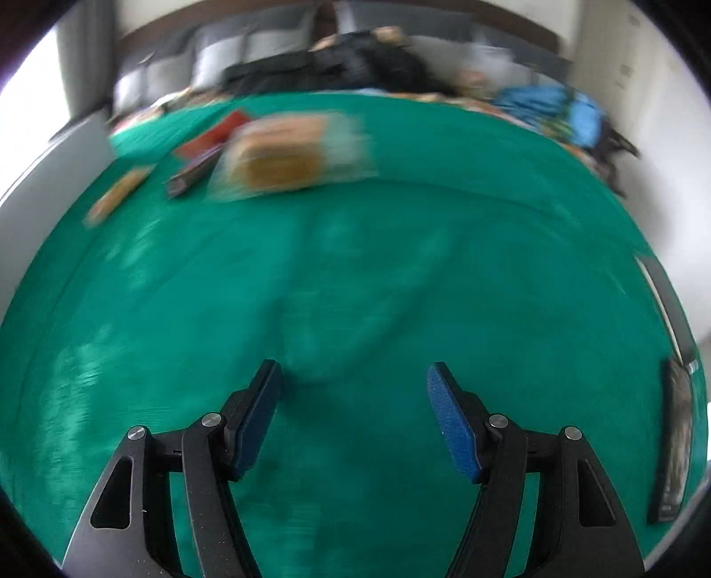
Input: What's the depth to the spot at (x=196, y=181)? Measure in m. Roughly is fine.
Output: 0.21
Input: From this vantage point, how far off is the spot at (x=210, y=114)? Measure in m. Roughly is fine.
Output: 0.35
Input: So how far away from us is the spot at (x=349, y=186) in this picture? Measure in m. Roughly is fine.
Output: 0.21
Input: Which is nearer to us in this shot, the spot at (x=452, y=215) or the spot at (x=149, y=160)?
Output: spot at (x=452, y=215)
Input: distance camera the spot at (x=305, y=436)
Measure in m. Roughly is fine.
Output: 0.11
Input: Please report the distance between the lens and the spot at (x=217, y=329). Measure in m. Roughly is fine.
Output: 0.13
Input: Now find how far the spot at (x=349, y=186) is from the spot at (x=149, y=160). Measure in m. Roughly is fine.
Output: 0.29
